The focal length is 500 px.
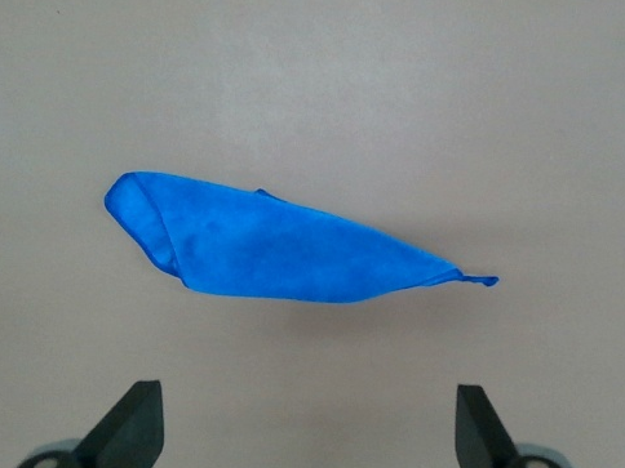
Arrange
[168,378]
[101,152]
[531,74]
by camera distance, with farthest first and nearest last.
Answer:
[168,378] > [101,152] > [531,74]

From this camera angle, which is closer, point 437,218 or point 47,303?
point 437,218

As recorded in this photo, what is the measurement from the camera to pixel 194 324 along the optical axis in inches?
22.89

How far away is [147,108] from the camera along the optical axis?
0.542 meters

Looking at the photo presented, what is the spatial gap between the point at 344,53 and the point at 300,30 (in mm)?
52

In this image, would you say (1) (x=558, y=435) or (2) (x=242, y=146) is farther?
(1) (x=558, y=435)

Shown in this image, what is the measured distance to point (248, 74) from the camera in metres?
0.530

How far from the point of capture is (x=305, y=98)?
1.743ft

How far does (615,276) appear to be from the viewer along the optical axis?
544 mm

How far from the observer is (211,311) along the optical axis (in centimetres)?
57.8

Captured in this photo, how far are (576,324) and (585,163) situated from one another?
18.5 centimetres

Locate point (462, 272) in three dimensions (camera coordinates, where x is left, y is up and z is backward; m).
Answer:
(-0.169, -0.043, -0.554)

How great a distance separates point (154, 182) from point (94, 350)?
208mm

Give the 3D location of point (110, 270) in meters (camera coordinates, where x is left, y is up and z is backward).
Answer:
(0.225, -0.040, -0.575)

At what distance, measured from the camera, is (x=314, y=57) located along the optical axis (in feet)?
1.717

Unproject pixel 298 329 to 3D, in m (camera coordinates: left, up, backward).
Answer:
(0.015, -0.108, -0.576)

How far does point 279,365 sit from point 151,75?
1.149 ft

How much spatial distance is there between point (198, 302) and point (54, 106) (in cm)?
26.2

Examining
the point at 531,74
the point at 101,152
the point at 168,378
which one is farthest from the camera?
the point at 168,378

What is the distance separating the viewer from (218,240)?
55.2 cm

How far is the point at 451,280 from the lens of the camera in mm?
551

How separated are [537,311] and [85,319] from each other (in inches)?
20.22
